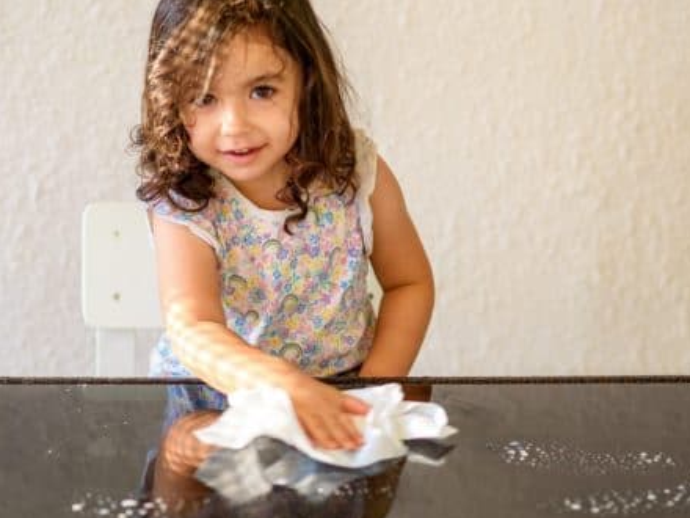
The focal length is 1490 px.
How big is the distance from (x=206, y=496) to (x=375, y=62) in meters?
1.54

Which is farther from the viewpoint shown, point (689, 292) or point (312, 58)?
point (689, 292)

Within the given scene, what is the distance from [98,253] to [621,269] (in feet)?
3.76

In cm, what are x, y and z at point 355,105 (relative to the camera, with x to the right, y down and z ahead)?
(2, -25, 242)

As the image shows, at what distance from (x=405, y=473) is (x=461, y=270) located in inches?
59.6

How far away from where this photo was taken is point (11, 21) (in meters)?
2.43

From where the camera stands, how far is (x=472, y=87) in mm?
2501

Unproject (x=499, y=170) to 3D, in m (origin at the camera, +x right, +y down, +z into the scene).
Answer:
(0.26, -0.15, 2.54)

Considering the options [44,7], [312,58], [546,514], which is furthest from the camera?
[44,7]

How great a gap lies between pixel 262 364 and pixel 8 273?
1340mm

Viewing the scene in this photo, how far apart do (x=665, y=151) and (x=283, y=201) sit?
1.12 m

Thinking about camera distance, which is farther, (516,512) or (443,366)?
(443,366)

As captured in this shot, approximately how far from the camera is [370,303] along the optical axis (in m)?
1.75

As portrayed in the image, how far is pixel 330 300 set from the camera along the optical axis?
5.46 ft

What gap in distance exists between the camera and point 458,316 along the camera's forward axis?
103 inches

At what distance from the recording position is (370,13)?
2466mm

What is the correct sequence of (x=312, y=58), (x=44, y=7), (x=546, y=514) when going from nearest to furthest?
1. (x=546, y=514)
2. (x=312, y=58)
3. (x=44, y=7)

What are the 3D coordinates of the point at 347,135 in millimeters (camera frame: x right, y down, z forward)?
(3, -135, 1633)

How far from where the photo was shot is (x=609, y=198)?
101 inches

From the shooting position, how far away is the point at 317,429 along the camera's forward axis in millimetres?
1155

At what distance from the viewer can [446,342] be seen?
262 centimetres

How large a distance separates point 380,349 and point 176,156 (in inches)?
12.1

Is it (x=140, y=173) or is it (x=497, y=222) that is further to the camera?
(x=497, y=222)
